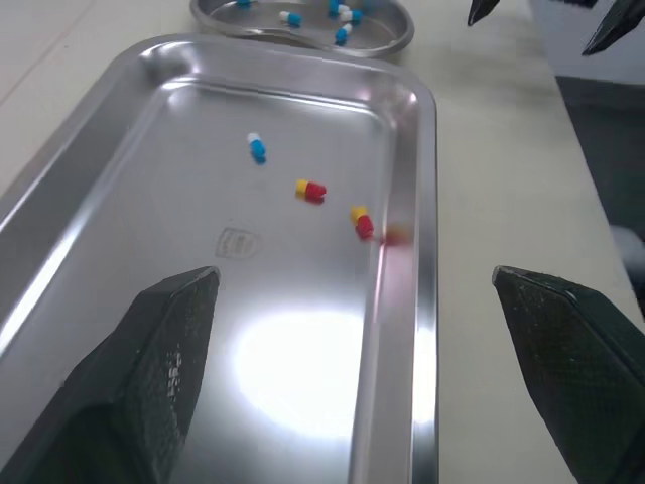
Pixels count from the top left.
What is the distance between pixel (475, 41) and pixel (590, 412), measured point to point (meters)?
About 0.353 meters.
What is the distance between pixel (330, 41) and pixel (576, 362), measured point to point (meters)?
About 0.306 meters.
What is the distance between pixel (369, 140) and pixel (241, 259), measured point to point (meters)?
About 0.118 meters.
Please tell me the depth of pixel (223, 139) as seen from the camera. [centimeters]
About 24.7 centimeters.
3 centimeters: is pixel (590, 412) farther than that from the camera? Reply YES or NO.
YES.
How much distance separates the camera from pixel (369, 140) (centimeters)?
About 25.8 centimeters.
